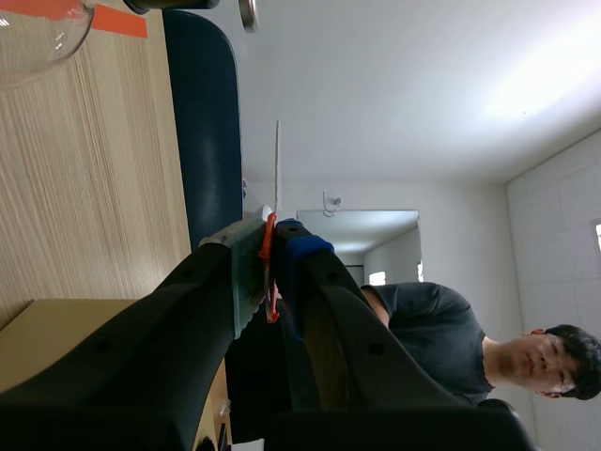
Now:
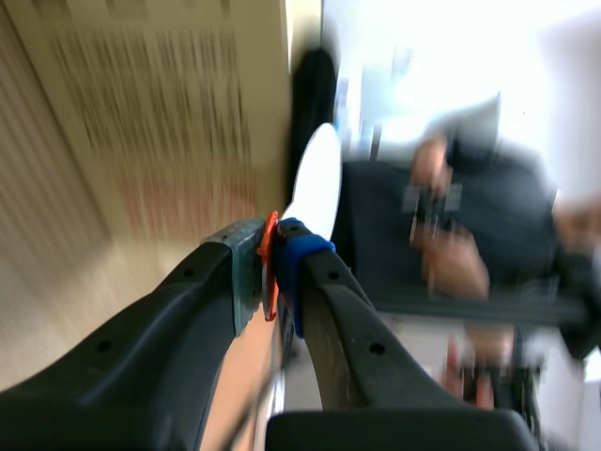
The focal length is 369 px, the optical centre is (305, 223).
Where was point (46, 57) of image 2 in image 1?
out of view
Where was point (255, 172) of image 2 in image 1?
out of view
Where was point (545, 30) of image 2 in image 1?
[443, 180]
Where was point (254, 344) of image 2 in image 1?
out of view
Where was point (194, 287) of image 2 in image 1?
on the gripper
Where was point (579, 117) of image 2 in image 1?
[485, 249]
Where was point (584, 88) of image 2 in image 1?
[483, 225]
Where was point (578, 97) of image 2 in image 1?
[480, 232]
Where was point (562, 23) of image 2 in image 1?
[455, 176]
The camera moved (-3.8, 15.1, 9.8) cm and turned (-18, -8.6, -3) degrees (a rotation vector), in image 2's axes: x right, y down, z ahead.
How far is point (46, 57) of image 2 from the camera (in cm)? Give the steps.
Same point in image 1: out of view, so can't triangulate
Estimated depth ~ 13.7 cm
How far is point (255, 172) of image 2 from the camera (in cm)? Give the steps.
Same point in image 1: out of view, so can't triangulate
Estimated depth ~ 15.5 cm
